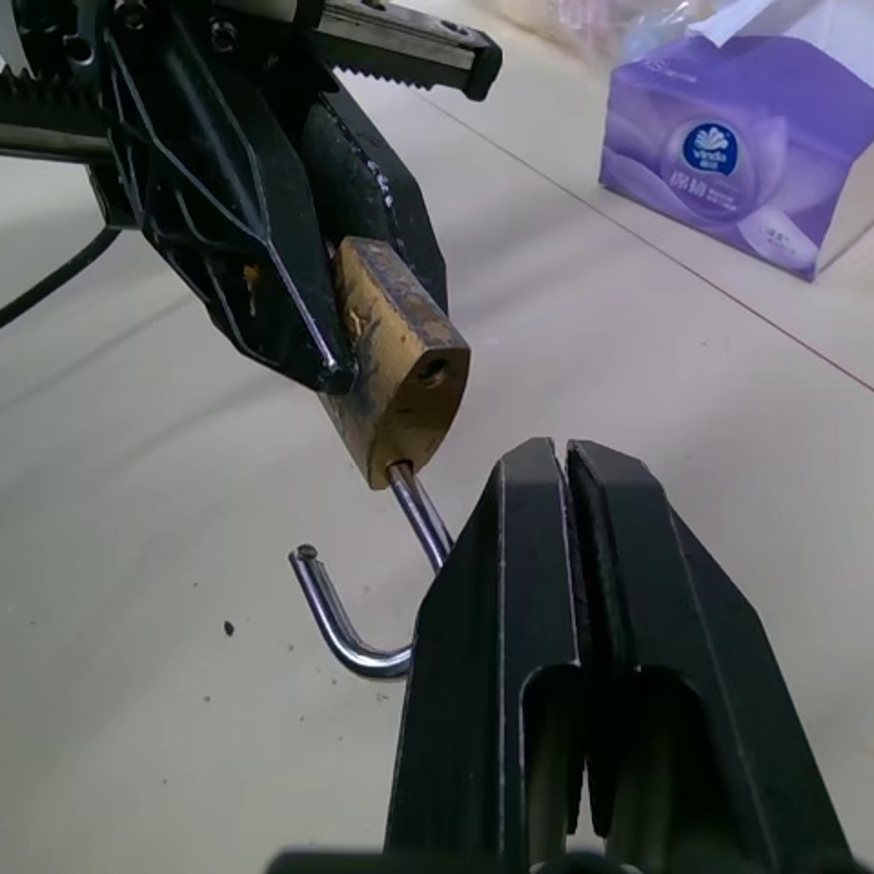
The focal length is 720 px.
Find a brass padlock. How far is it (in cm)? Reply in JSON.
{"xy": [399, 379], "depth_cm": 8.8}
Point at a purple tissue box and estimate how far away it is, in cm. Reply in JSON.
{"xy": [776, 137], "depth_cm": 28.2}
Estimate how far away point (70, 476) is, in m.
0.244
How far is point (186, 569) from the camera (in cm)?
21.9
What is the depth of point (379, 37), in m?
0.135
